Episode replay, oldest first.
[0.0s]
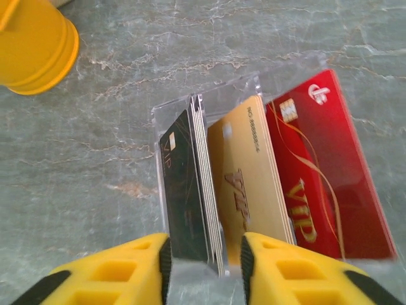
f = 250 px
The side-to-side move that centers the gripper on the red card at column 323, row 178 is 5 centimetres right.
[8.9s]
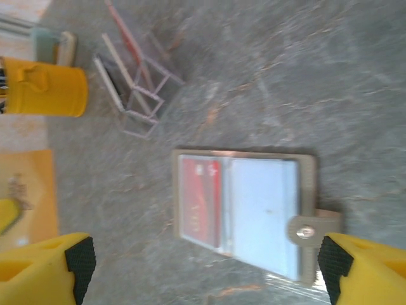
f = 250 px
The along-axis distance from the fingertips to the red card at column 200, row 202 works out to 14 centimetres.
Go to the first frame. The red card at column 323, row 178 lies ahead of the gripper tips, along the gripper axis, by 3 centimetres.
